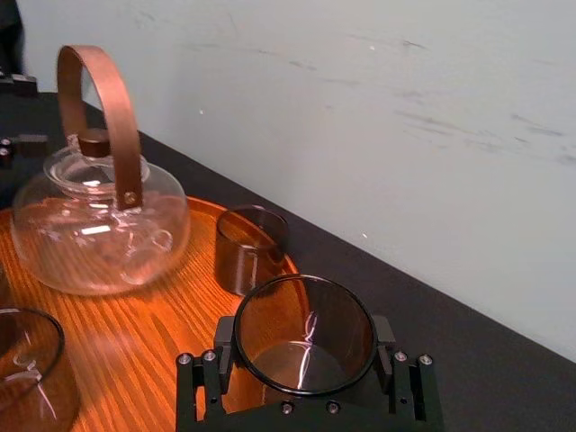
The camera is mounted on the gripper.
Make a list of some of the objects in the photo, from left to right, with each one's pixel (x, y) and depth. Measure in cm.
- glass teapot: [100, 219]; 26.4 cm
- round wooden tray: [122, 350]; 26.0 cm

